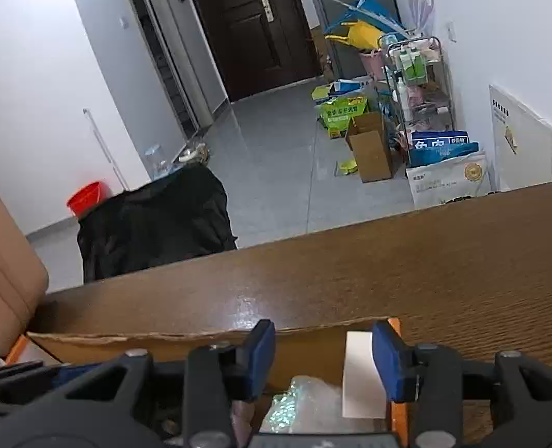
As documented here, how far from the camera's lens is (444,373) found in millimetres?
77

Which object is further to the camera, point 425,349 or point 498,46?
point 498,46

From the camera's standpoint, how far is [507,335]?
216 millimetres

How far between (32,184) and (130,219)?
239.2 centimetres

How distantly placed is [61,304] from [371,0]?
7.472 ft

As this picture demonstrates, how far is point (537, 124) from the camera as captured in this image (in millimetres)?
754

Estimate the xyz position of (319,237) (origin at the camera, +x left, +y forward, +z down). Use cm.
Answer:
(-4.4, 38.6, 1.3)

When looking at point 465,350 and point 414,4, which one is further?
point 414,4

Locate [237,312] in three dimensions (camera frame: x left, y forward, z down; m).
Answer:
(0.035, 0.335, 0.078)

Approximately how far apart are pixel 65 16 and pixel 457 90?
244.7 cm

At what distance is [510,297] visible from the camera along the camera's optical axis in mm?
239

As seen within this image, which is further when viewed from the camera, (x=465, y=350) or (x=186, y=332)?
(x=186, y=332)

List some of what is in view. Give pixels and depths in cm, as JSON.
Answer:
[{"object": "wad", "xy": [293, 408], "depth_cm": 17.7}, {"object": "white card", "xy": [365, 374], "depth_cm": 17.1}]

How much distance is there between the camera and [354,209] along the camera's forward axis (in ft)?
5.841

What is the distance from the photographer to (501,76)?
3.053ft

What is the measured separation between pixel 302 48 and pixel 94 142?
2642 millimetres

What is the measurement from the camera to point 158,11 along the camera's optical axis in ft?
10.890

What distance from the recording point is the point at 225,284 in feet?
1.231
